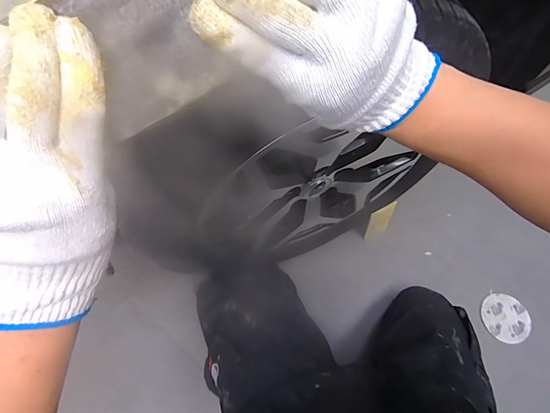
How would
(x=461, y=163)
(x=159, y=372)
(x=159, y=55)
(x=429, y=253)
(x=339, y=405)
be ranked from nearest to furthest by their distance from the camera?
(x=159, y=55) < (x=461, y=163) < (x=339, y=405) < (x=159, y=372) < (x=429, y=253)

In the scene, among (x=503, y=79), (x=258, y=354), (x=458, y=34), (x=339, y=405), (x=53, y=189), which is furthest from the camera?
(x=503, y=79)

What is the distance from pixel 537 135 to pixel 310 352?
47.4 centimetres

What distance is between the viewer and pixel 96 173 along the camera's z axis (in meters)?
0.209

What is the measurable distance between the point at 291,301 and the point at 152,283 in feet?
1.332

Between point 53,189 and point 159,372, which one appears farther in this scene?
point 159,372

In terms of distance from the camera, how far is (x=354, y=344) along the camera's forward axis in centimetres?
96.8

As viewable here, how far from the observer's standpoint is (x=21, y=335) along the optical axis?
0.731 feet

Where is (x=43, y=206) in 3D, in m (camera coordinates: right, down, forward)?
(-0.124, 0.000, 0.192)

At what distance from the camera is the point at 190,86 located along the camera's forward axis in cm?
23.1

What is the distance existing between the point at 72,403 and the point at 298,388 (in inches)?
22.26

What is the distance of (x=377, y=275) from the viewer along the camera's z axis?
1.013 meters

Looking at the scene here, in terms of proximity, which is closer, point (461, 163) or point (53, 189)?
point (53, 189)

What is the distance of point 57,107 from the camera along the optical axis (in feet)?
0.637

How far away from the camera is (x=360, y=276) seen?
1023 millimetres

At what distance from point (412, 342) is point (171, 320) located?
553 millimetres

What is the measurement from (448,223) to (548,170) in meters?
0.761

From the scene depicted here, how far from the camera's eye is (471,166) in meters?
0.277

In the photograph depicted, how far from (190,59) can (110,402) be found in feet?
2.836

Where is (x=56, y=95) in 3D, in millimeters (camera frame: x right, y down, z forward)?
(-119, -60, 194)

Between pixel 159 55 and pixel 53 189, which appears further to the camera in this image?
pixel 159 55

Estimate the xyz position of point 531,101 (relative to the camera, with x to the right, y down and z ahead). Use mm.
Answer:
(181, -74, 257)

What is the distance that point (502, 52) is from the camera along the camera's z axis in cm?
64.8
